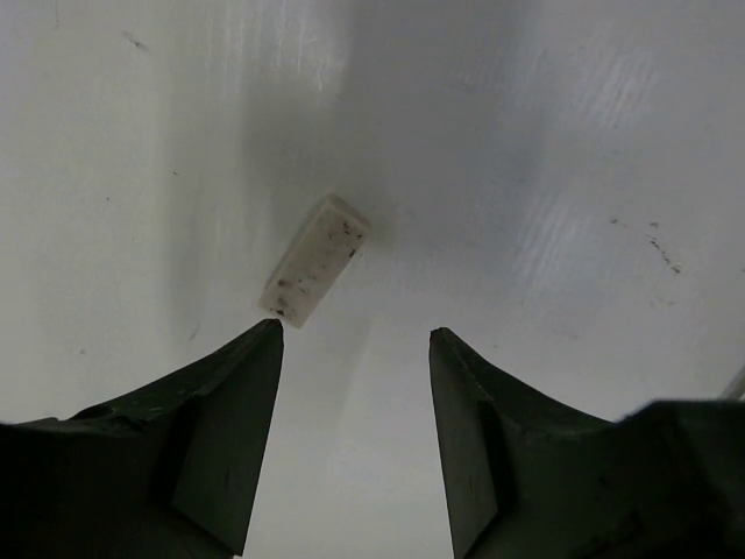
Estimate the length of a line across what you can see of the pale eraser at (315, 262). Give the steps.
Physical span ~ 2.2 cm
Edges: (289, 245), (337, 277)
Span in the image = sqrt((337 - 289)**2 + (277 - 245)**2) = 58 px
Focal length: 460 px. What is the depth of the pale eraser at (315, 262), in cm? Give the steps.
Depth = focal length * physical span / span in the image = 460 * 2.2 / 58 = 17.4 cm
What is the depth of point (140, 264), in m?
0.19
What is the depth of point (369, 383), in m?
0.22
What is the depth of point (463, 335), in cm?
20.2
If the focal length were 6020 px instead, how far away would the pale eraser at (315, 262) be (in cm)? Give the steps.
Depth = focal length * physical span / span in the image = 6020 * 2.2 / 58 = 228.3 cm
